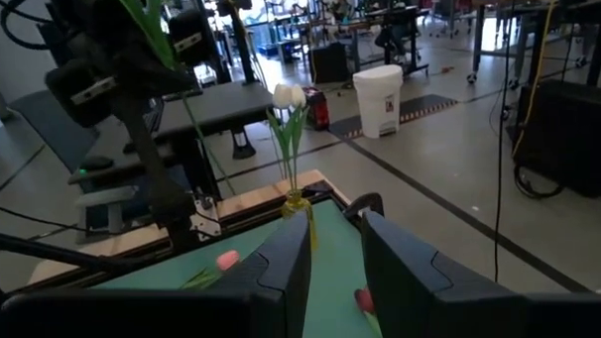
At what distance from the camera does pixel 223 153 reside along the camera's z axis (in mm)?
3469

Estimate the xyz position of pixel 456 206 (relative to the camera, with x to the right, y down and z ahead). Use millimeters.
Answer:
(1010, 244, 2044)

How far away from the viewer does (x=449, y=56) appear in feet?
17.40

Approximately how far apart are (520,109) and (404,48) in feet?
10.01

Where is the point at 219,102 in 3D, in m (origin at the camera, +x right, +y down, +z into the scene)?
(-0.343, -0.282, 1.371)

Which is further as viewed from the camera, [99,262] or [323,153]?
[323,153]

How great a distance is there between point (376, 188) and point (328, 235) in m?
1.75

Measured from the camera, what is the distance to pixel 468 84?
4.08 metres

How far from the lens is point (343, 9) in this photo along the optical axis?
5.17 meters

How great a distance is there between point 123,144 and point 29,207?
255.6cm

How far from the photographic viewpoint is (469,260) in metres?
1.65

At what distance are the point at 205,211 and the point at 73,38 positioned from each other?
53.4 cm

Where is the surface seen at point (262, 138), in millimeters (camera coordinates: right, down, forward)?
(-432, -348, 3660)

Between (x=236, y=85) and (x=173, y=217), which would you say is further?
(x=236, y=85)

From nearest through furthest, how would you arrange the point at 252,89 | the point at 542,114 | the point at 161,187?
the point at 161,187, the point at 252,89, the point at 542,114

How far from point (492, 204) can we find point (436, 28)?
4.88 metres

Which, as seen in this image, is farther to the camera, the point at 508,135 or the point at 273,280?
the point at 508,135

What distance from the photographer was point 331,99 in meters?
4.52

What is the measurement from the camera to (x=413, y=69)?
483.3 centimetres

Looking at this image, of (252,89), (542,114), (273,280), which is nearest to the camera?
(273,280)

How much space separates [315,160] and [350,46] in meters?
2.95

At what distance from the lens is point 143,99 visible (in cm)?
36.2

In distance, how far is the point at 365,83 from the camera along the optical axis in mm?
2930
